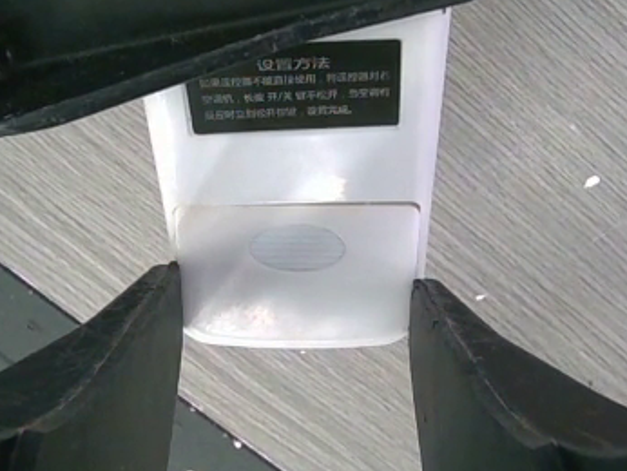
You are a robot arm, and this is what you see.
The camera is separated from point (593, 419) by 2.9 in.
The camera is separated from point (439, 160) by 10.3 in.
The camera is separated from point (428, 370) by 4.6 in.
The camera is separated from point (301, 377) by 12.2 in.
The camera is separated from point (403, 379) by 12.0 in.
